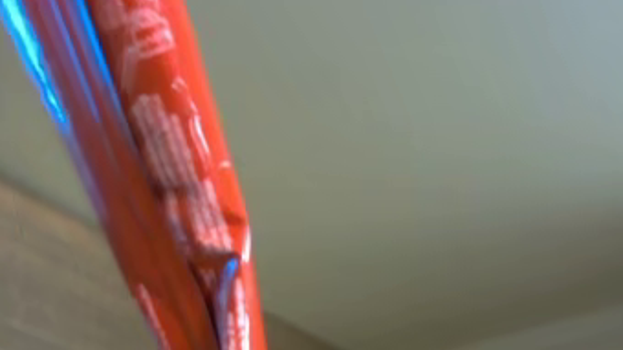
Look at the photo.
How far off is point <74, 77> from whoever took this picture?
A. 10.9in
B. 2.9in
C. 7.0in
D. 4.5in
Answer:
B.
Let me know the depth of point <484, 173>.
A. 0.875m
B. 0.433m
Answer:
B.
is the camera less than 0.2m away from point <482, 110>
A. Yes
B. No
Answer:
B.
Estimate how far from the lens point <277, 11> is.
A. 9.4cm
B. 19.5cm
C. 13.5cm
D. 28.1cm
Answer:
D.
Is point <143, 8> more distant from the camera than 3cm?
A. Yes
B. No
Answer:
A.
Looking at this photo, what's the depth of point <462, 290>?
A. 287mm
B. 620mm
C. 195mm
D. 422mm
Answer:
B.
